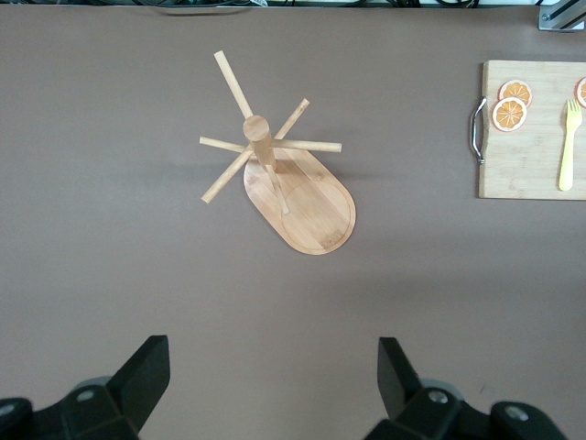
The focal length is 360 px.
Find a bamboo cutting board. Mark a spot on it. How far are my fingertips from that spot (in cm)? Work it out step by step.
Where the fingertips would meet: at (273, 358), depth ~ 16.4 cm
Bamboo cutting board: at (519, 169), depth ~ 61.6 cm
Forward = object depth - fingertip depth = 61.6 - 16.4 = 45.2 cm
Right of the fingertips ~ 40.2 cm
Down from the fingertips ~ -15.8 cm
Total distance = sqrt(forward**2 + right**2 + down**2) = sqrt(45.2**2 + 40.2**2 + (-15.8)**2) = 62.5 cm
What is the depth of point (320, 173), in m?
0.610
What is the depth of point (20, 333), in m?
0.614
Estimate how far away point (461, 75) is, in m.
0.622
